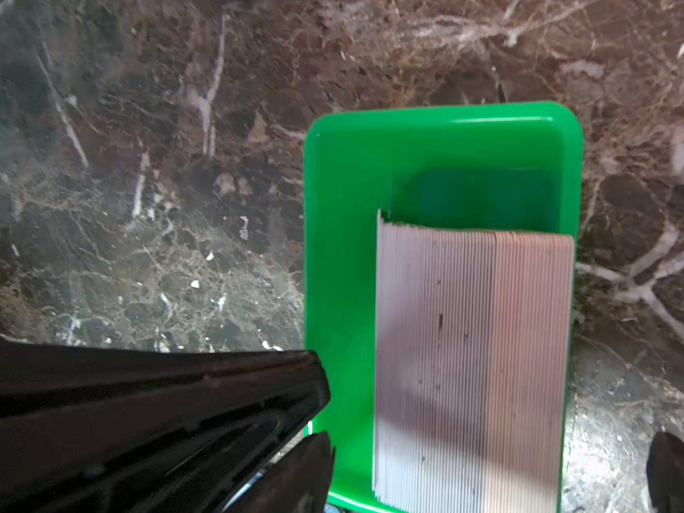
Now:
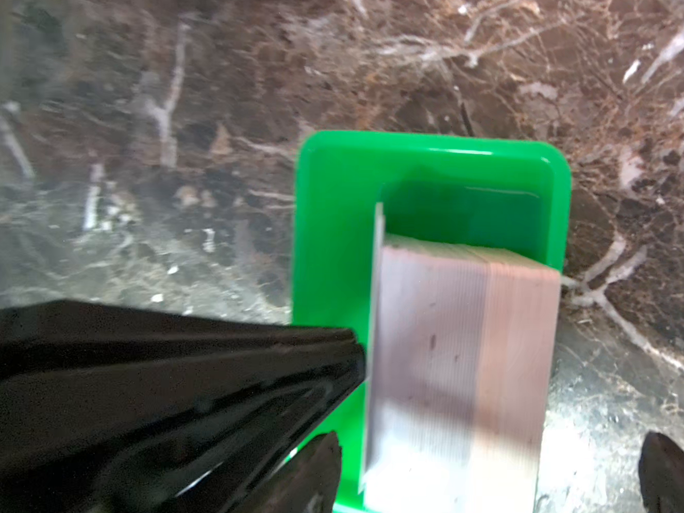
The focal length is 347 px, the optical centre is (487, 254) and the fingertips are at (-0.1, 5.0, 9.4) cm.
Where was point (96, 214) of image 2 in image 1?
[142, 202]
